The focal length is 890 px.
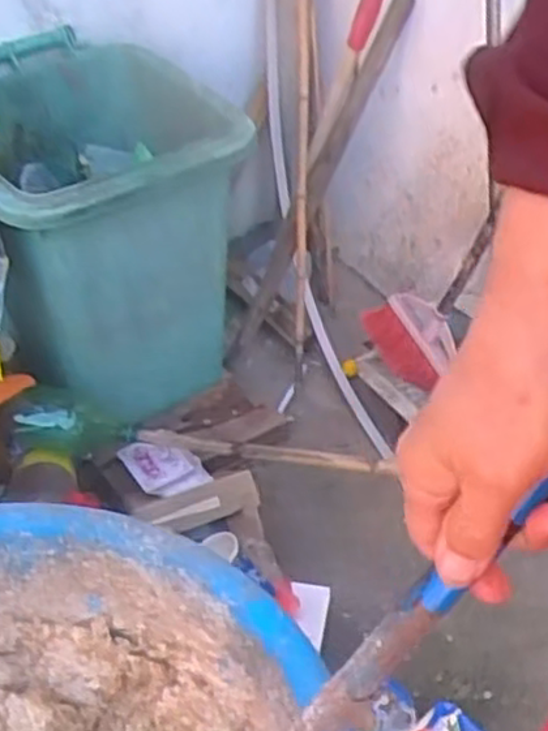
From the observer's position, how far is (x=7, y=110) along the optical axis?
1412 mm

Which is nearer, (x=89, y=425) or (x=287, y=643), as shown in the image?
(x=287, y=643)

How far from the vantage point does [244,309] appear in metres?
1.787

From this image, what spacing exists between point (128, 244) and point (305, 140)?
539mm

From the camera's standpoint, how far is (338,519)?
148.5 centimetres

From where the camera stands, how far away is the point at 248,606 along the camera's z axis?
0.458 metres

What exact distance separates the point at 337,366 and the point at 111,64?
673 mm

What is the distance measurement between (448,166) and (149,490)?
0.777 metres

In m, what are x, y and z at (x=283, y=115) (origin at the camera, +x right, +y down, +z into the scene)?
(0.018, -0.447, 1.639)

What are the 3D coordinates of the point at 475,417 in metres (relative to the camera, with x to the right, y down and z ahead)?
(0.073, 0.019, 0.323)

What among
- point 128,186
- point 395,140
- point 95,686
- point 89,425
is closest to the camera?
point 95,686

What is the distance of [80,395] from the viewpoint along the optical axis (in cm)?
146.1

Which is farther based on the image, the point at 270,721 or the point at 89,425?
the point at 89,425

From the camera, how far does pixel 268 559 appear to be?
1281 millimetres

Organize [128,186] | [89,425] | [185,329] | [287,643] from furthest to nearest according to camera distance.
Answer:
[185,329], [89,425], [128,186], [287,643]

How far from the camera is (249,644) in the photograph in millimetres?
461

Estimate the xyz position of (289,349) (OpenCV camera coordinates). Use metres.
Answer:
(0.030, -0.030, 1.768)

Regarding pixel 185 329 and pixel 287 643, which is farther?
pixel 185 329

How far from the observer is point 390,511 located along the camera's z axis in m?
1.491

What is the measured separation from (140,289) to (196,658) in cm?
93.1

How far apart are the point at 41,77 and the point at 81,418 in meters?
0.529

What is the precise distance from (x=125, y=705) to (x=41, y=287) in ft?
2.803

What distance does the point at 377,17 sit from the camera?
146.8 centimetres
